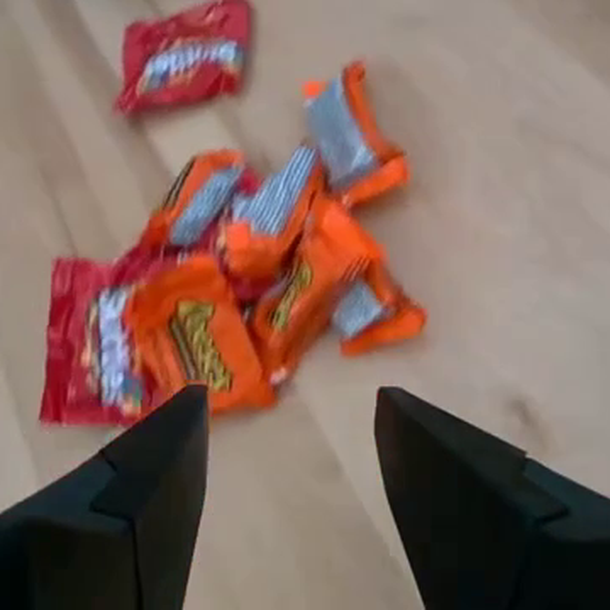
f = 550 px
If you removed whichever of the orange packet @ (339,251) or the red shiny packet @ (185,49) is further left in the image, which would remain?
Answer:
The orange packet
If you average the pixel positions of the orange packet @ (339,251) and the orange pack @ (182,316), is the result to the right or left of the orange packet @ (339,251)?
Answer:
Left
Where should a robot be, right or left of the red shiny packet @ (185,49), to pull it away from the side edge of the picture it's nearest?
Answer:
Right
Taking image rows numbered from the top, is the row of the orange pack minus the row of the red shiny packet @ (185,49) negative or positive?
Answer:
Positive
